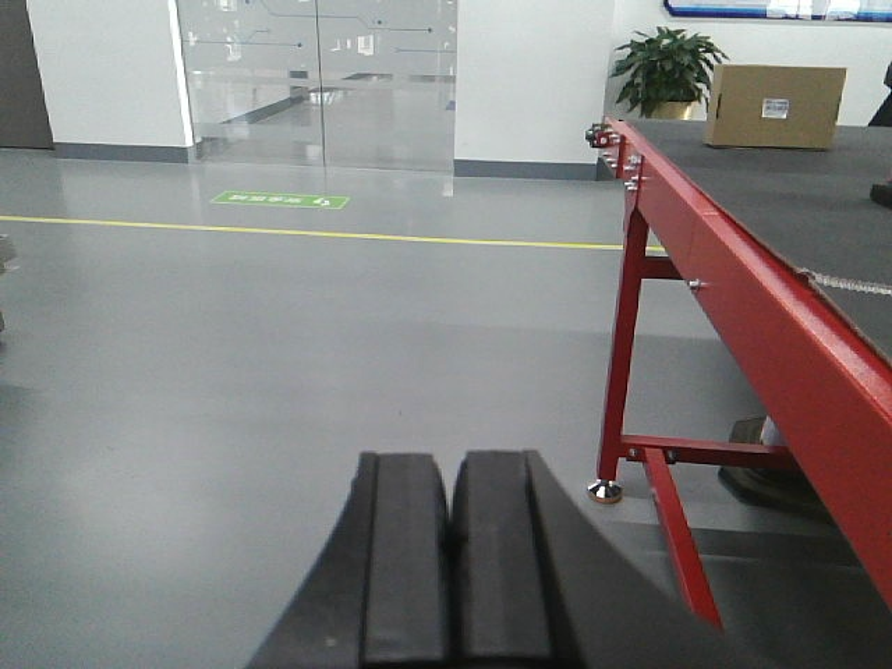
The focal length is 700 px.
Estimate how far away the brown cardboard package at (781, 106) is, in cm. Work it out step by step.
Actual size: about 24.3 cm
Opposite edges: (709, 104), (837, 108)
Apparent size = sqrt((837 - 709)^2 + (108 - 104)^2) = 128 px
Depth = focal length * actual size / apparent size = 700 * 24.3 / 128 = 132.9 cm
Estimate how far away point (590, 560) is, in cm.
9.2
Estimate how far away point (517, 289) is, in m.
2.70
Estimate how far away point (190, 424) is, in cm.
178.8
